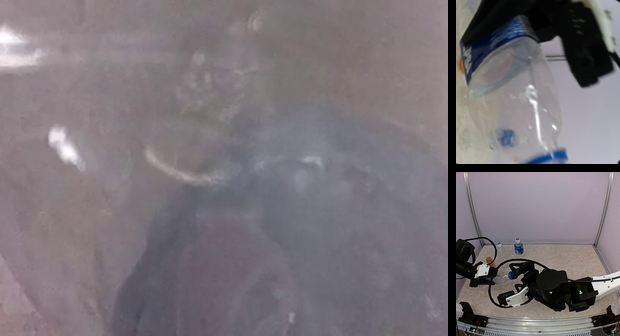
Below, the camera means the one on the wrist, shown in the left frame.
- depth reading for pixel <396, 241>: 16.3 inches
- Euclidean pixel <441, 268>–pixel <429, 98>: 5.8 inches
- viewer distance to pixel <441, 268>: 15.8 inches
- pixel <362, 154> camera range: 16.8 inches
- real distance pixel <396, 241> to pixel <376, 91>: 5.2 inches
